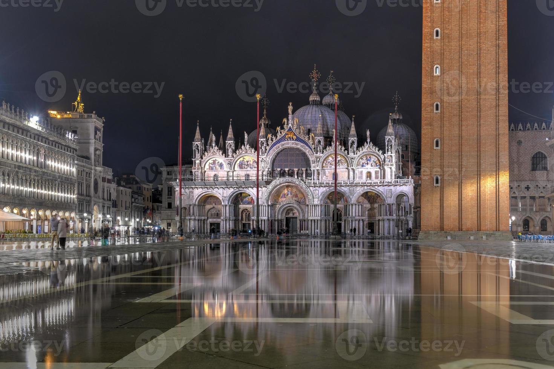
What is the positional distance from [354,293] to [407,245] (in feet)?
108

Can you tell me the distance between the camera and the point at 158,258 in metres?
24.0

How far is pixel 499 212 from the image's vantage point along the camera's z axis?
5400 cm

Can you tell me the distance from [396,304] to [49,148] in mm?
65965

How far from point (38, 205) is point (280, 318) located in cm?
6146

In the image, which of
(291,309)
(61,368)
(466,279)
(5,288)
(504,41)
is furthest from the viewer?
(504,41)

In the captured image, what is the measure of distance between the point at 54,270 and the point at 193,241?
102 feet

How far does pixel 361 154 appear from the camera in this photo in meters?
77.8

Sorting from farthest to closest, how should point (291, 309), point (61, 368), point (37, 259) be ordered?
point (37, 259)
point (291, 309)
point (61, 368)

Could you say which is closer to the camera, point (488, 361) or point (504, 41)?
point (488, 361)

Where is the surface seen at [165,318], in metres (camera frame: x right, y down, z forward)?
(-1.67, 2.01, 8.23)

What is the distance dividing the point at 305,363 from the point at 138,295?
609 cm

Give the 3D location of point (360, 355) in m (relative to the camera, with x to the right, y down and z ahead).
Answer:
(0.91, 1.86, 6.00)

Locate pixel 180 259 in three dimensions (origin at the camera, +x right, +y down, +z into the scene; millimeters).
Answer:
(-4014, 3122, 22875)

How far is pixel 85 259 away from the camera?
22703 millimetres

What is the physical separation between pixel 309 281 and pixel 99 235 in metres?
50.5

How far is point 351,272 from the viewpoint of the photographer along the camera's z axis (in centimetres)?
1622

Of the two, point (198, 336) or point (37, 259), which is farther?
point (37, 259)

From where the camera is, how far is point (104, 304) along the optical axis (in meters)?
9.66

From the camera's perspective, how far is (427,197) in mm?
55469

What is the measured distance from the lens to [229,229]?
3130 inches

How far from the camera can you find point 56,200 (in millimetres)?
69625

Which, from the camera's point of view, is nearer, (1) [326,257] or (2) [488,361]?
(2) [488,361]
